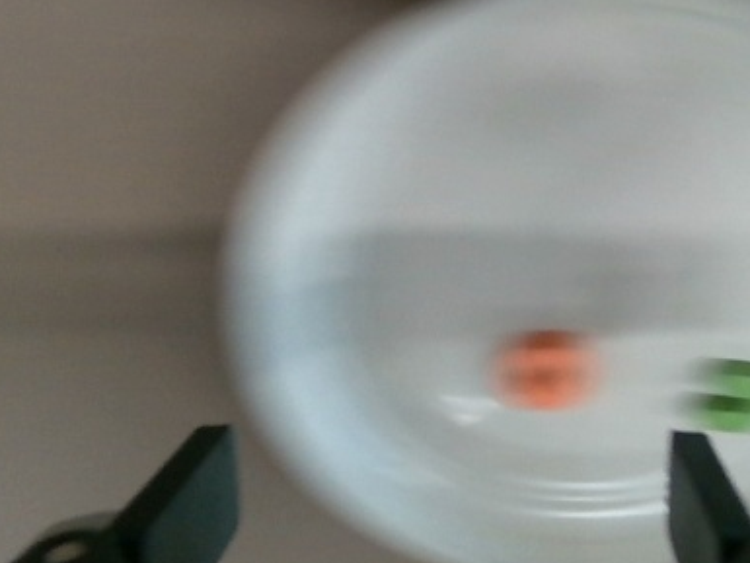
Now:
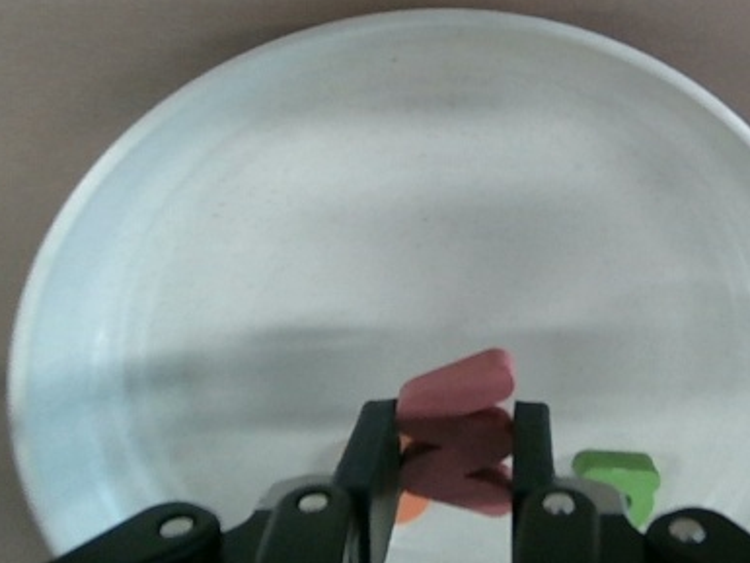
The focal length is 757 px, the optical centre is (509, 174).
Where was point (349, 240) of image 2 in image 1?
[543, 155]
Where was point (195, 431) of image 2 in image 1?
[380, 316]
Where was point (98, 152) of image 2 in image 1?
[316, 56]
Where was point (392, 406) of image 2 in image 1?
on the gripper
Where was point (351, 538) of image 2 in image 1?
on the gripper
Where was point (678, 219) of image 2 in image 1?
out of view
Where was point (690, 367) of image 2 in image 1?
out of view
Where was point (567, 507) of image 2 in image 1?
on the gripper
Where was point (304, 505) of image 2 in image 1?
on the gripper
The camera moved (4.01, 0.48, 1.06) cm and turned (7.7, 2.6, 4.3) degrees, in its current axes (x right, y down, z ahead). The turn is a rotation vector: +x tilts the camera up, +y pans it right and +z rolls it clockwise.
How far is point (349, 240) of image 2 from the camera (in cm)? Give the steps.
Match in image 1: (543, 155)
Lens distortion: small
With the camera's turn undone = (543, 155) rotated by (-7.7, -2.6, -4.3) degrees = (511, 256)
Parallax in x = 511 - 349 = 162 px
Pixels from centre = 511 - 509 = 2 px
Depth = (focal length * move right - pixels from centre * move ahead) / parallax = (757 * 4.01 - 2 * 1.06) / 162 = (3035.57 - 2.12) / 162 = 3033.45 / 162 = 18.7 cm
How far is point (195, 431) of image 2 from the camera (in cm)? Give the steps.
Match in image 1: (380, 316)
Lens distortion: small
With the camera's turn undone = (380, 316) rotated by (-7.7, -2.6, -4.3) degrees = (354, 438)
Parallax in x = 354 - 195 = 159 px
Pixels from centre = 354 - 509 = -155 px
Depth = (focal length * move right - pixels from centre * move ahead) / parallax = (757 * 4.01 - (-155) * 1.06) / 159 = (3035.57 - (-164.3)) / 159 = 3199.87 / 159 = 20.1 cm
